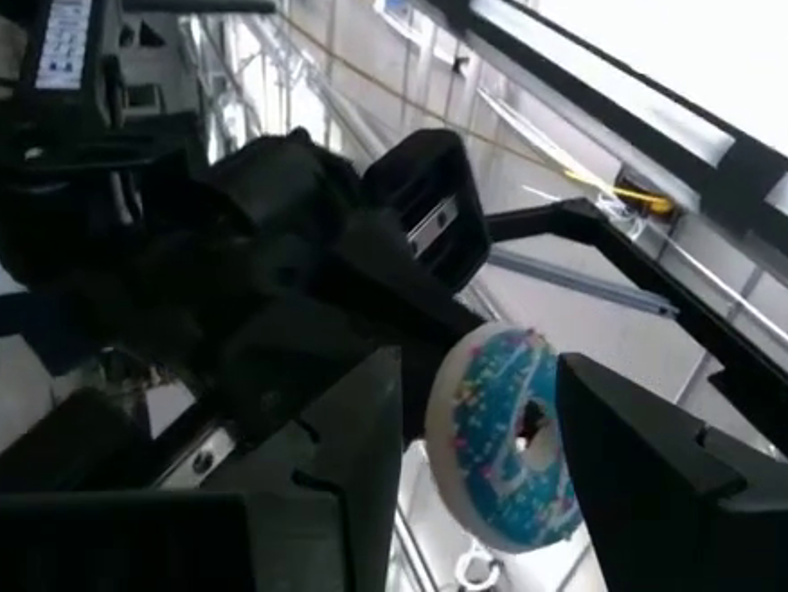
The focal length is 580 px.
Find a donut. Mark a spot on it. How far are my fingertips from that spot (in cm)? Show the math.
Where the fingertips would meet: at (489, 376), depth ≈ 11.0 cm
Donut: at (499, 472), depth ≈ 12.1 cm
Ahead = object depth − fingertip depth = 12.1 − 11.0 = 1.1 cm
Right of the fingertips ≈ 0.3 cm
Down from the fingertips ≈ 2.2 cm
Straight-line distance = √(ahead² + right² + down²) = √(1.1² + 0.3² + 2.2²) = 2.5 cm
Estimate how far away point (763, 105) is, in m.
1.687
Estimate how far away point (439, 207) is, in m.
0.227
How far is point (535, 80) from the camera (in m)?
1.807
